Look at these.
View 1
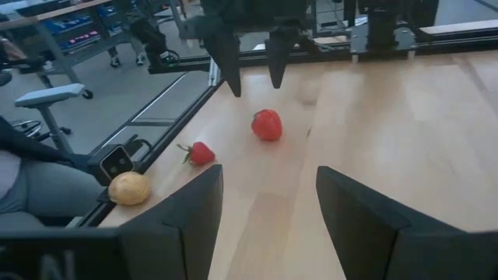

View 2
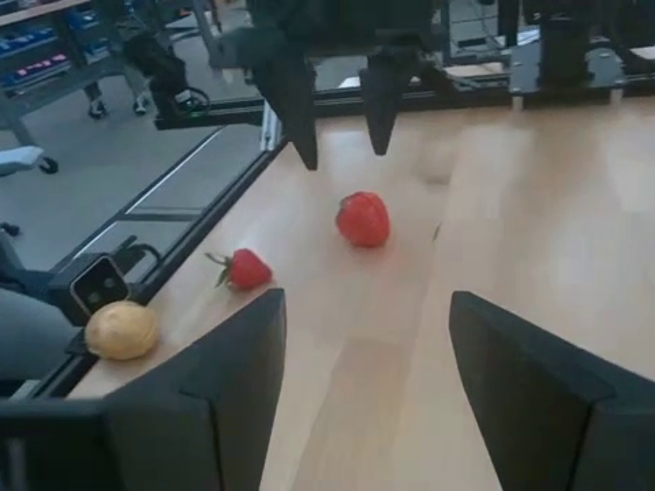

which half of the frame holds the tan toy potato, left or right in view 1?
left
